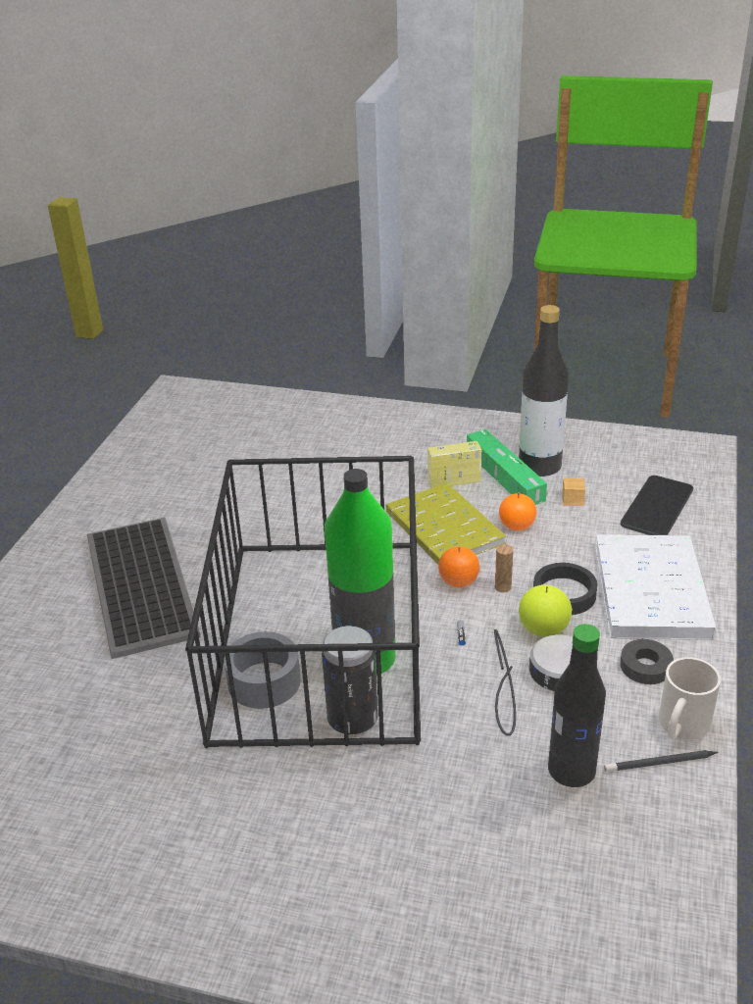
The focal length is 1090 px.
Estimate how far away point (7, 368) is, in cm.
357.4
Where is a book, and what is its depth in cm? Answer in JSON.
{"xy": [446, 522], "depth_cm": 177.1}
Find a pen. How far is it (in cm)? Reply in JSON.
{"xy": [658, 760], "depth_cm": 136.3}
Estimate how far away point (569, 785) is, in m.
1.344
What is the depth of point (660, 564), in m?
1.652
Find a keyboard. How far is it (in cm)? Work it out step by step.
Position in the image: (140, 587)
Opposite edges: (99, 596), (183, 578)
Size in the image = √((183 - 99)² + (596 - 578)²) = 86 px
Actual size ≈ 12.8 cm
Distance = focal length · actual size / size in the image = 1090 · 12.8 / 86 = 162.2 cm
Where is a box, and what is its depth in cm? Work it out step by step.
Position in the image: (508, 468)
Opposite edges: (496, 478), (516, 456)
Size in the image = √((516 - 496)² + (478 - 456)²) = 30 px
Actual size ≈ 5.1 cm
Distance = focal length · actual size / size in the image = 1090 · 5.1 / 30 = 185.3 cm
